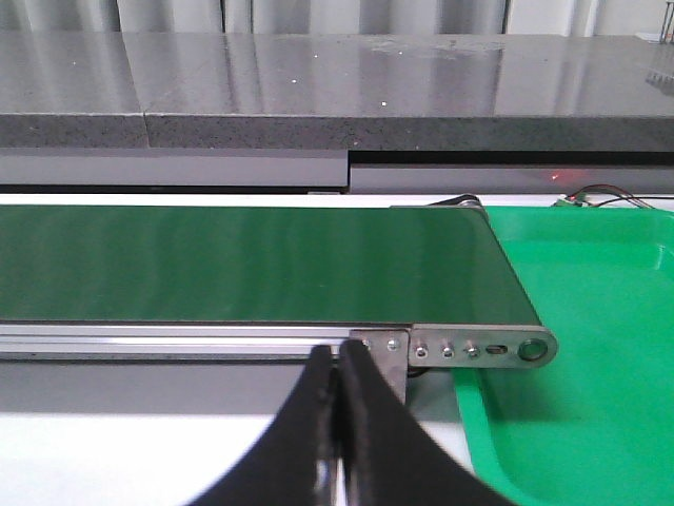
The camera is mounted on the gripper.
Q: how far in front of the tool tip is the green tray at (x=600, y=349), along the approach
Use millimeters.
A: Roughly 218 mm.
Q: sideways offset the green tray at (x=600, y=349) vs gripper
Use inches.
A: 7.4 in to the right, approximately.
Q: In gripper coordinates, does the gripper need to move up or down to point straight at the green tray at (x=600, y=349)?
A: Shift down.
